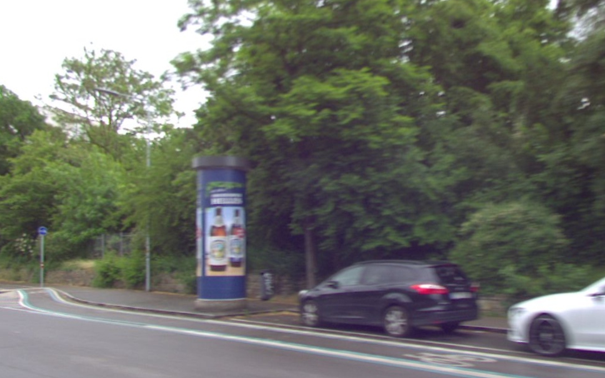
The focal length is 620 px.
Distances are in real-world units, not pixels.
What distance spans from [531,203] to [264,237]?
453 inches

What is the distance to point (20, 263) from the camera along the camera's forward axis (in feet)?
135

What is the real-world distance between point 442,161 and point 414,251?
300cm

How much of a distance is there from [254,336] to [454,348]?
4193mm

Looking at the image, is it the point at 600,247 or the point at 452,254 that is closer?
the point at 600,247

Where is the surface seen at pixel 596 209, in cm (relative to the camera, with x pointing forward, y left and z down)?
(1539, -749, 50)

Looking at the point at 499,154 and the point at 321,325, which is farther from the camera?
the point at 499,154

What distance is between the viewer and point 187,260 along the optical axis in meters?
26.0

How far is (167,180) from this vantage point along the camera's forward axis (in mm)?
27163

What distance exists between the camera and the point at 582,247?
52.4 ft

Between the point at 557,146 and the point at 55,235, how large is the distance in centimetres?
2861

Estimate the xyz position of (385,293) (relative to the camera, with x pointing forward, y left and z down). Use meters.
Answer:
(12.01, -1.64, 1.99)

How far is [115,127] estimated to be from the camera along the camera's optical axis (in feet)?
165

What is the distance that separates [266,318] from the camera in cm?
1628

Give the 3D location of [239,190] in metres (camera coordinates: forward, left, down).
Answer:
(17.59, 1.71, 0.07)

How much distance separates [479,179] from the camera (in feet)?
60.7

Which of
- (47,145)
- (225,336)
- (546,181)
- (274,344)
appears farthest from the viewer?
(47,145)

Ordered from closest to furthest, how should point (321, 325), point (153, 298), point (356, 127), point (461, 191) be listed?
point (321, 325), point (356, 127), point (461, 191), point (153, 298)

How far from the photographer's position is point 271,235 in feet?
71.8

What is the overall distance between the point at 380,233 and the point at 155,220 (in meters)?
11.5

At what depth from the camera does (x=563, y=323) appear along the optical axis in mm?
9095

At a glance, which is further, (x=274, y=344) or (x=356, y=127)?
(x=356, y=127)

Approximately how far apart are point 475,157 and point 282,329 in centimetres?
858
